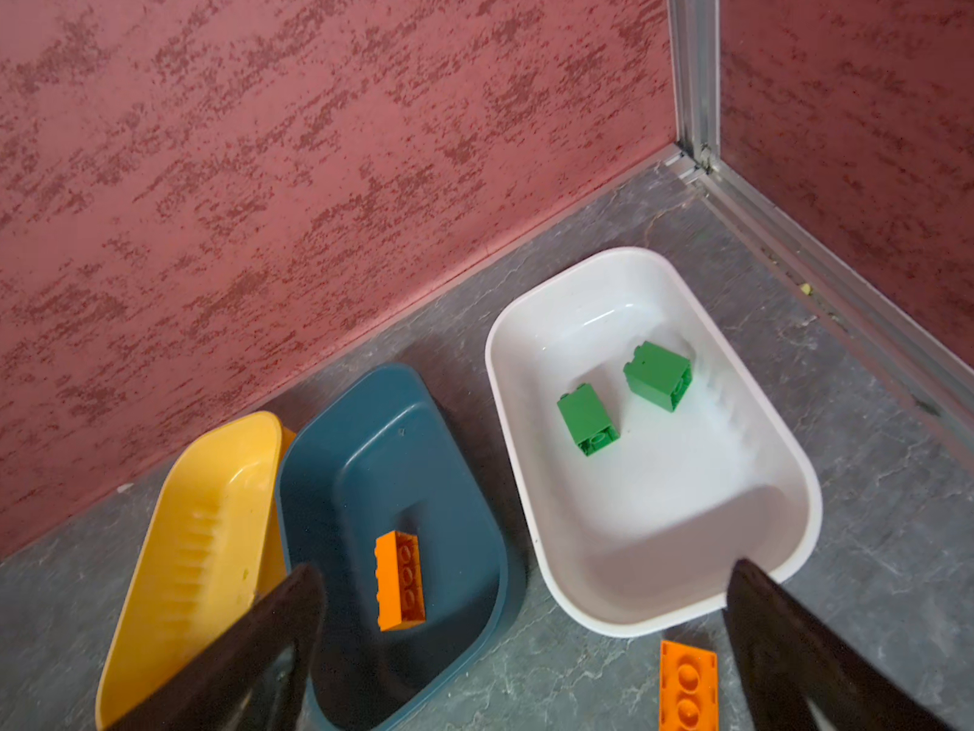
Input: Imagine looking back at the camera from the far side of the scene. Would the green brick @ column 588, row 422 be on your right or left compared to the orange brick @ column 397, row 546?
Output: left
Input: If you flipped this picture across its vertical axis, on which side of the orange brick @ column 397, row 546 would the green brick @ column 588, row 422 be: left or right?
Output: left
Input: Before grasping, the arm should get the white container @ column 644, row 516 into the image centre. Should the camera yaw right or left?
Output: right
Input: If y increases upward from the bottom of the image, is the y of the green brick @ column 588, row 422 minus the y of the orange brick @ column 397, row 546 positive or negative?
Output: positive
